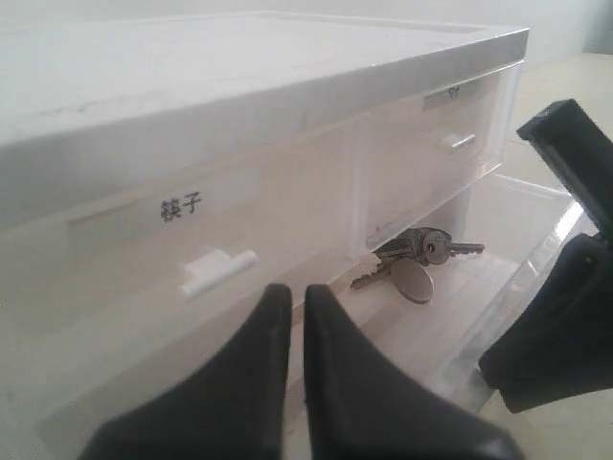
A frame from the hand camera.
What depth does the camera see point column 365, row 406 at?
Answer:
6 cm
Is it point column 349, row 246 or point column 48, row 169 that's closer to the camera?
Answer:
point column 48, row 169
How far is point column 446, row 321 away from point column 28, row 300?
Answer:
34 cm
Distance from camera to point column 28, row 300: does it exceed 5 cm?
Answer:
yes
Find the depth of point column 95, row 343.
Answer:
12 cm
